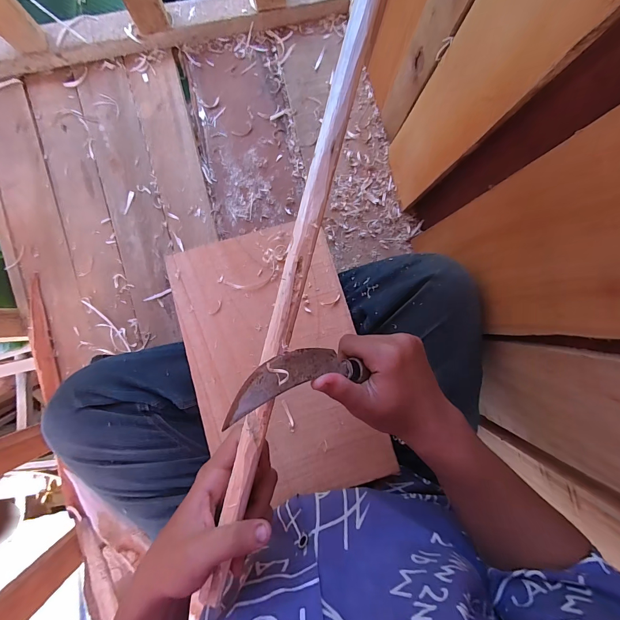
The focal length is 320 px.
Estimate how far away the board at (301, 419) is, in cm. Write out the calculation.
Opposite edges: (240, 235), (317, 491)
True size ≈ 32.5 cm
Size in pixels = sqrt((317 - 240)^2 + (491 - 235)^2) = 267 px
Depth = focal length * true size / size in pixels = 320 * 32.5 / 267 = 39.0 cm
